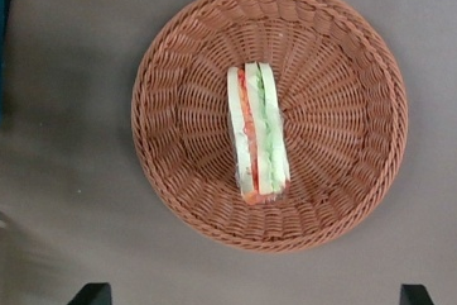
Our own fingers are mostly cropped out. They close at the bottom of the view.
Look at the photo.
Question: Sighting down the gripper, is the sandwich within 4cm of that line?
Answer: Yes

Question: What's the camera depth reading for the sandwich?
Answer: 48.0cm from the camera.

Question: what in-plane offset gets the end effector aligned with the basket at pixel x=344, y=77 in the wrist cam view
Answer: The offset is 6.7cm to the right and 5.1cm up.

